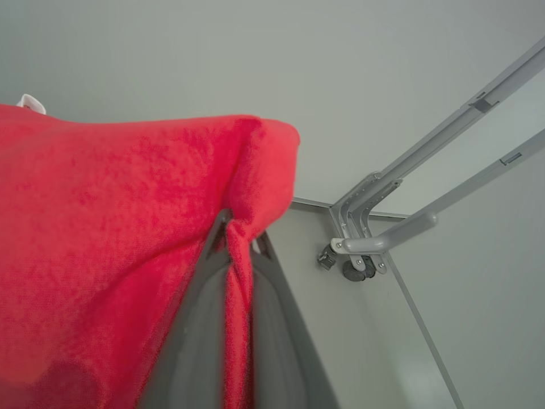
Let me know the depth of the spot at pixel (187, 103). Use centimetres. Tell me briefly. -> The spot at pixel (187, 103) sits 50.1 cm from the camera.
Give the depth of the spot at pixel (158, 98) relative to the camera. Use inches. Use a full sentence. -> Relative to the camera, the spot at pixel (158, 98) sits at a depth of 18.8 in.
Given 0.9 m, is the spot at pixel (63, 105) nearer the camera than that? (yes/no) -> Yes.
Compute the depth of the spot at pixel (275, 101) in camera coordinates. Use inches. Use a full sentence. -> The distance from the camera to the spot at pixel (275, 101) is 21.6 in.
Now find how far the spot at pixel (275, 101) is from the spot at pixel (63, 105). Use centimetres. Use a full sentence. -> The estimated distance from the spot at pixel (275, 101) to the spot at pixel (63, 105) is 38.6 cm.
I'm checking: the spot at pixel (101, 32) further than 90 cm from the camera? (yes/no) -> No.
